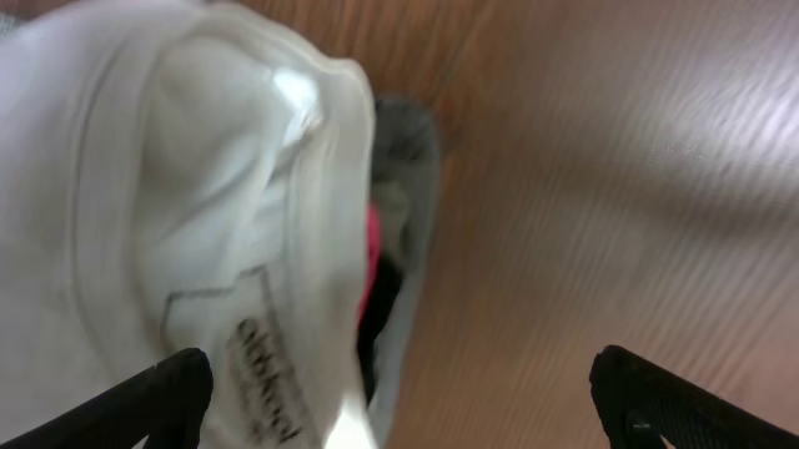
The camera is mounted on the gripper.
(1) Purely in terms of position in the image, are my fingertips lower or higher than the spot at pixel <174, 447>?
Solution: The fingertips are higher in the image.
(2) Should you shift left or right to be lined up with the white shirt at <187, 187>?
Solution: Confirmed: left.
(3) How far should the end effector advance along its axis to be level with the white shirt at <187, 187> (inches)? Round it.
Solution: 2 inches in the pointing direction.
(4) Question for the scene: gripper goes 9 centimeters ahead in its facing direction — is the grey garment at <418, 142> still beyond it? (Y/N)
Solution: Y
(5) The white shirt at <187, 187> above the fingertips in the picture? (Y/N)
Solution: Y.
